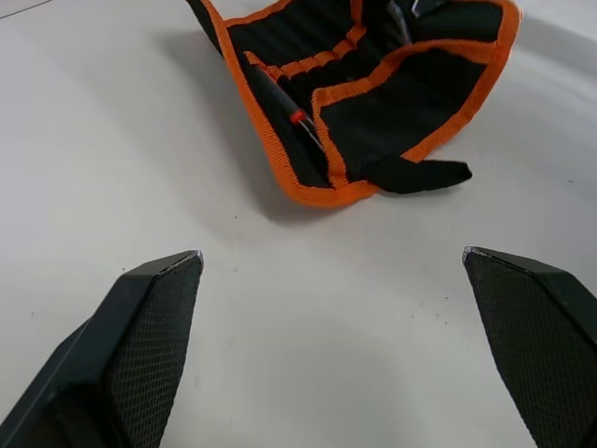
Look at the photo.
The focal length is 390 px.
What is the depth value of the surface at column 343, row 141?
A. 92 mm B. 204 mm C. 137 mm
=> B.
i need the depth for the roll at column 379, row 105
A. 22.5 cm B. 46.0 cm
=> A.
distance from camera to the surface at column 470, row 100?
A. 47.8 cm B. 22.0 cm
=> B.
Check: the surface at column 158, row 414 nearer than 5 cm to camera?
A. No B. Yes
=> A.
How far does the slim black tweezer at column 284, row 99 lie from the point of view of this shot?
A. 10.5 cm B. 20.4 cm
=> B.
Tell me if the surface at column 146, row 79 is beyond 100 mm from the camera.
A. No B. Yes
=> B.
